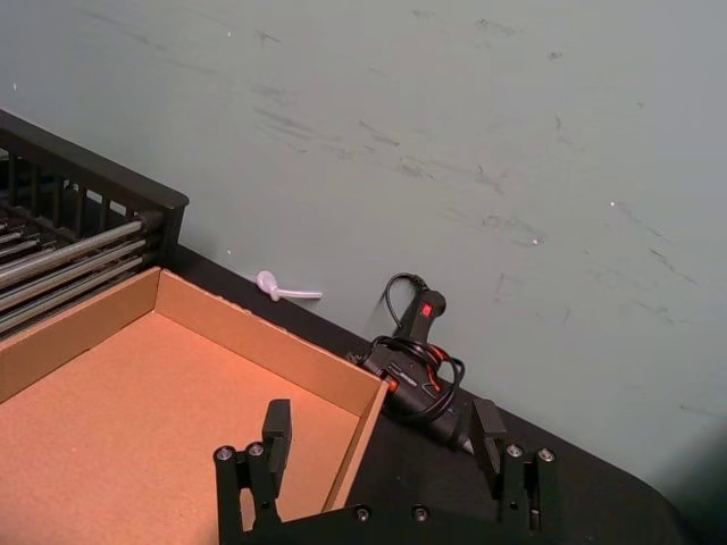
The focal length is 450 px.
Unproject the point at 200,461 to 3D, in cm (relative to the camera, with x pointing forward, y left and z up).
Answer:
(26.3, 9.8, -10.8)

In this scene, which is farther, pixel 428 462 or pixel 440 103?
pixel 440 103

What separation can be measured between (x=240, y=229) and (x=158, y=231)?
11.2cm

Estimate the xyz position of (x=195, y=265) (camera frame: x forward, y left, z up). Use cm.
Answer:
(44.5, 17.0, 1.4)

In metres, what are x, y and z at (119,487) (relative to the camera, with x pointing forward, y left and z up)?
(0.233, 0.129, -0.110)

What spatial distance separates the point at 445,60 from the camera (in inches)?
13.40

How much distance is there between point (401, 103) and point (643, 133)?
0.180 m

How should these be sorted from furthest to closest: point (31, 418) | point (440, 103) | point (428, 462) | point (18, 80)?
point (18, 80) > point (440, 103) > point (428, 462) > point (31, 418)

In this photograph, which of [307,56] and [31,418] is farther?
[307,56]

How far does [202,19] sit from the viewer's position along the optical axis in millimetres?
385

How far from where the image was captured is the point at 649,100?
31.1 cm

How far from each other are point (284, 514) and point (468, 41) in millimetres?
344

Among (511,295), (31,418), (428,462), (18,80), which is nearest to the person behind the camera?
(31,418)

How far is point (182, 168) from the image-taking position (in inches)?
17.51

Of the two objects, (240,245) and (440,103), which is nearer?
(440,103)

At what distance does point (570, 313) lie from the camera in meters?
0.379

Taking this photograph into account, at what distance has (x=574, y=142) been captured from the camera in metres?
0.334

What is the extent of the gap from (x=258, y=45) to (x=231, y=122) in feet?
0.233

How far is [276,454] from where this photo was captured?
15.8cm

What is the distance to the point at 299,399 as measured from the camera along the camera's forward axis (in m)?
0.336

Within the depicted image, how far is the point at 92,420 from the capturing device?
260 mm

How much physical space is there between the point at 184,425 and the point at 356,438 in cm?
10.9

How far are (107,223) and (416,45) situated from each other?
28.5 centimetres
